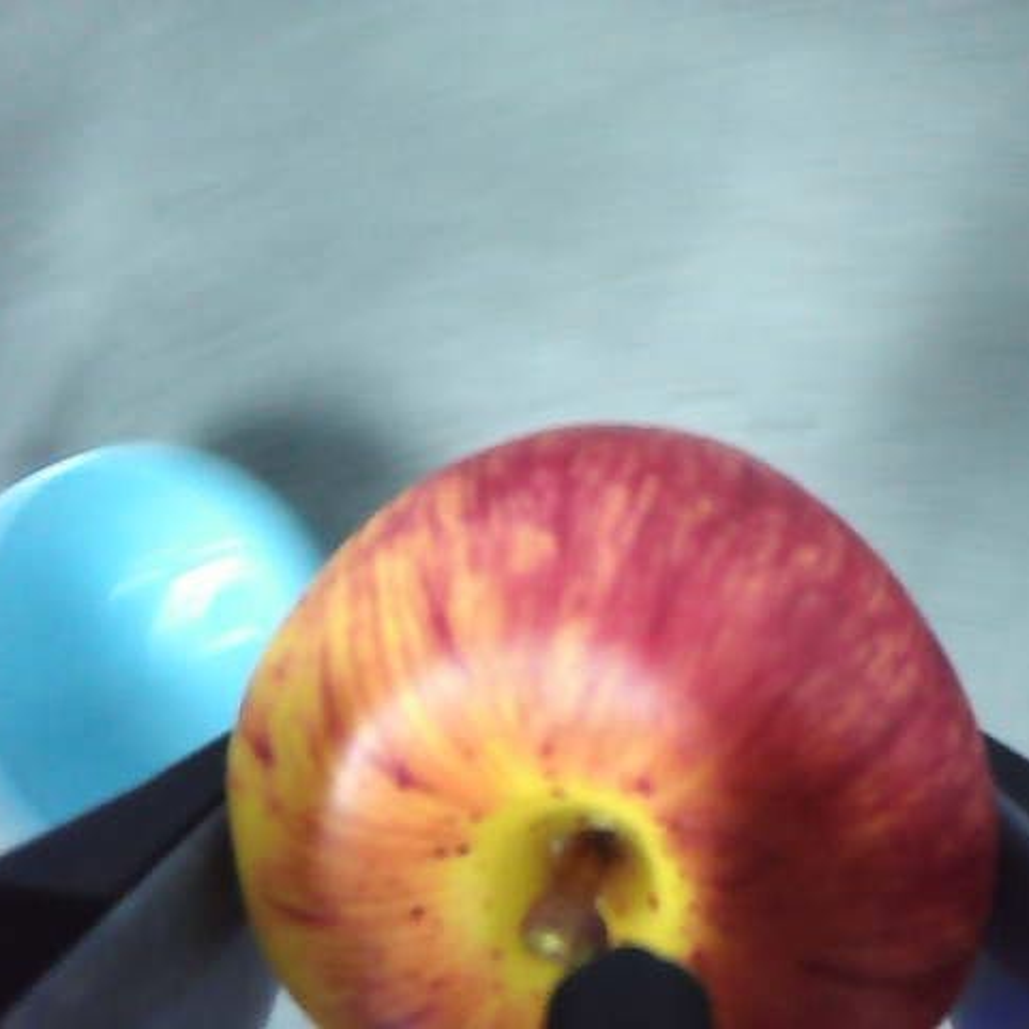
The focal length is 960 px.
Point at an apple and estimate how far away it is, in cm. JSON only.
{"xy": [605, 695], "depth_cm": 7.3}
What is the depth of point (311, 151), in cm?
32.2
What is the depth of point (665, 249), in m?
0.291
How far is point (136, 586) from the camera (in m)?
0.310
